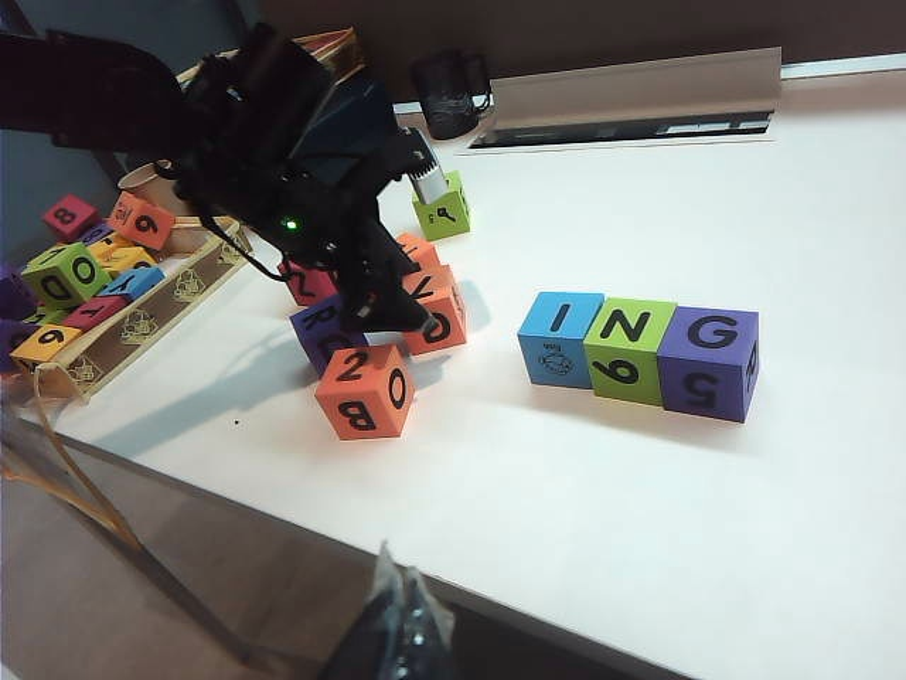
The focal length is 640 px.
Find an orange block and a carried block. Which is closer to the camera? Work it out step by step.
Orange block: at (43, 346), depth ≈ 65.9 cm
Carried block: at (365, 388), depth ≈ 46.1 cm
Comparison: 46.1 < 65.9
Answer: carried block
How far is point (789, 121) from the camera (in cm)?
68.7
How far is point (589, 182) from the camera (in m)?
0.708
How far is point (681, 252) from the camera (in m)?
0.563
